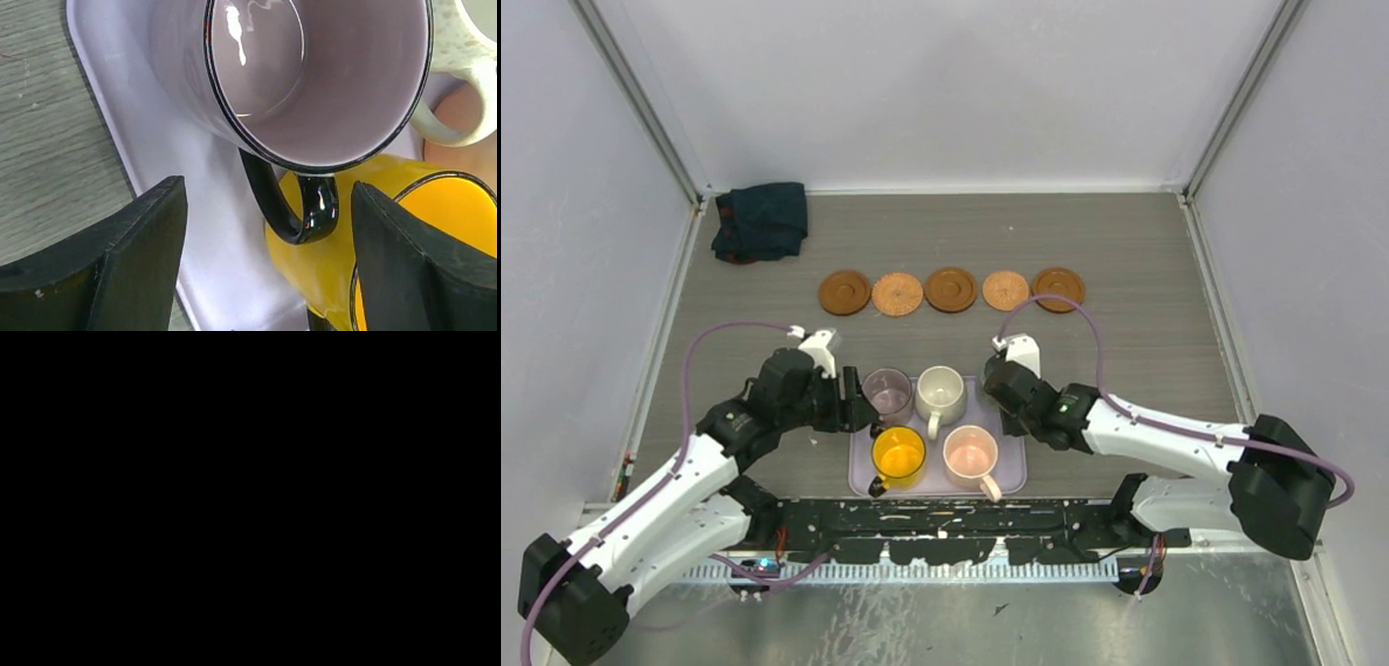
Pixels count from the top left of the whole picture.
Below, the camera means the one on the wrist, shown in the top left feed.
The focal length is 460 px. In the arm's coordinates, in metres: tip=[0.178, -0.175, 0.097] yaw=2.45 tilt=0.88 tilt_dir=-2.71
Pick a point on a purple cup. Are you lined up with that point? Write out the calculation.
Purple cup: at (309, 28)
Where the gripper would land if it went straight down: (189, 152)
Offset right in the image ~ 0.056 m
Offset up in the image ~ 0.061 m
Image right, in the arm's axes = (cos(yaw), sin(yaw)) = (cos(2.45), sin(2.45)) = (-0.770, 0.638)
Image up, in the arm's axes = (-sin(yaw), cos(yaw)) = (-0.638, -0.770)
Move = offset right * image right + offset up * image up = 0.056 * (-0.770, 0.638) + 0.061 * (-0.638, -0.770) = (-0.082, -0.011) m
Target = tip + move = (0.178, -0.175) + (-0.082, -0.011) = (0.096, -0.186) m
Length of the move = sqrt((-0.082)**2 + (-0.011)**2) = 0.083 m
Lined up (within 0.02 m)? 0.083 >= 0.02, so no
